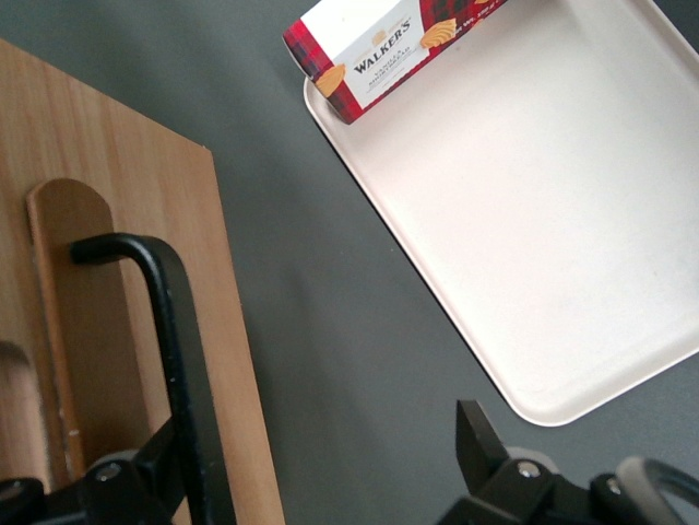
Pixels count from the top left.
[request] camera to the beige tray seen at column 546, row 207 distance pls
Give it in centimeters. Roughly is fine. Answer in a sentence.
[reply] It's about 35 cm away.
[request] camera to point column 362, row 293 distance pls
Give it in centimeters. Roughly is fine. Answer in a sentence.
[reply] It's about 39 cm away.
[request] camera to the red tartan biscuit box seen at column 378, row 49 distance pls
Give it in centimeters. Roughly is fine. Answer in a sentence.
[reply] It's about 31 cm away.
